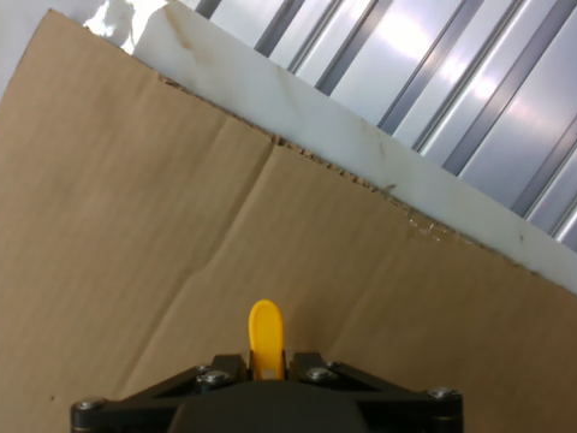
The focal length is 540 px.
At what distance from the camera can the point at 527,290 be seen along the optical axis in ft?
0.898

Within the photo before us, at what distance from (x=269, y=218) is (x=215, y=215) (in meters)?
0.029

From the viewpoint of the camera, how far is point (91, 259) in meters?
0.299

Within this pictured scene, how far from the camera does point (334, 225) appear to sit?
0.284 metres

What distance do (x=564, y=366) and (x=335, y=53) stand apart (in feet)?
0.643

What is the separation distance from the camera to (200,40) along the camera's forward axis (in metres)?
0.298

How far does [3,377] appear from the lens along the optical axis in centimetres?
30.6

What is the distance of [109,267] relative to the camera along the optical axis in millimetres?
298

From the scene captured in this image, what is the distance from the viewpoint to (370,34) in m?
0.290

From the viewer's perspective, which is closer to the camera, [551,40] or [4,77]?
[551,40]

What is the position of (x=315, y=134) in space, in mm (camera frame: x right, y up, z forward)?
(15, 44, 292)

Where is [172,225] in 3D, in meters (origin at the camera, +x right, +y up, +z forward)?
(-0.063, -0.005, 0.294)

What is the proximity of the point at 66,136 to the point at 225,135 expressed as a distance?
0.296 ft

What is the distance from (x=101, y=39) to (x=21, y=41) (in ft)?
0.173

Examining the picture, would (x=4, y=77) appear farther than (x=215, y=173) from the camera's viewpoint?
Yes

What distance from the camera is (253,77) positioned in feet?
0.968

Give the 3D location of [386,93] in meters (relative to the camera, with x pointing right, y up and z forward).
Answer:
(0.052, 0.065, 0.289)

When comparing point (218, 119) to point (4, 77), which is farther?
point (4, 77)

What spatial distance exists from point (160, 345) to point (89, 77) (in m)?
0.152

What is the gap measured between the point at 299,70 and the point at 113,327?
174 mm

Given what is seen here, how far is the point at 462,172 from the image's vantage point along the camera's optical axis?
11.20 inches
